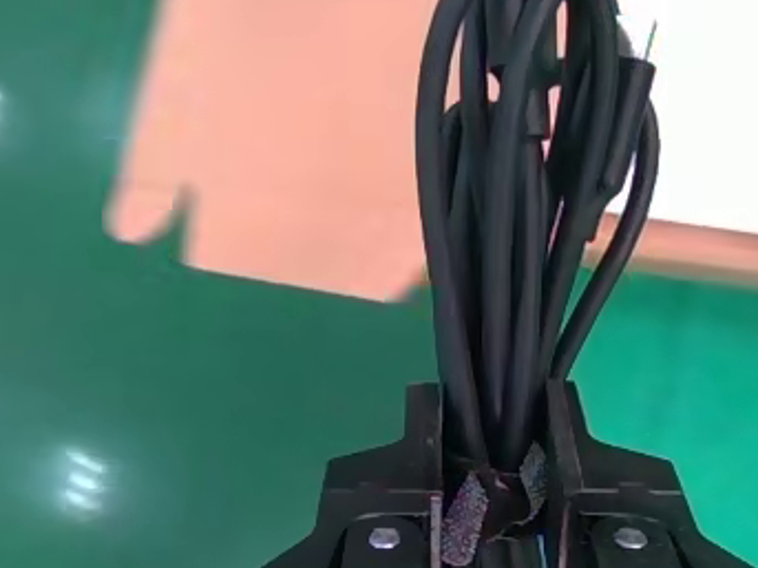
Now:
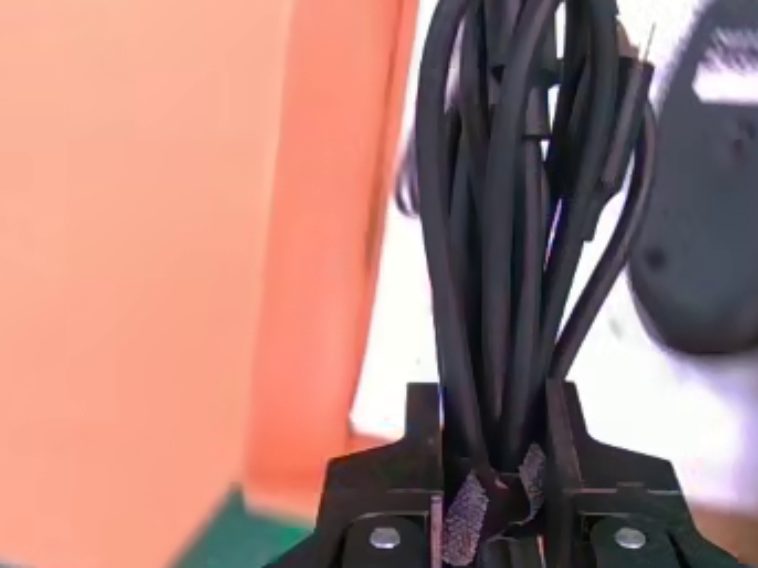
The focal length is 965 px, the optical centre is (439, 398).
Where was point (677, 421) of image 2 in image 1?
out of view
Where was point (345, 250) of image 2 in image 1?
hidden
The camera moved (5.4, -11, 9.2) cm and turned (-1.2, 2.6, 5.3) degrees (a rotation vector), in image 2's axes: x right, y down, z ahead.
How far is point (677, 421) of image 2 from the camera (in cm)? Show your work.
In image 1: out of view, so can't triangulate
Depth ≈ 28.0 cm
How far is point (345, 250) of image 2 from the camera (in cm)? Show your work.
In image 1: hidden, so can't triangulate
Depth ≈ 32.3 cm
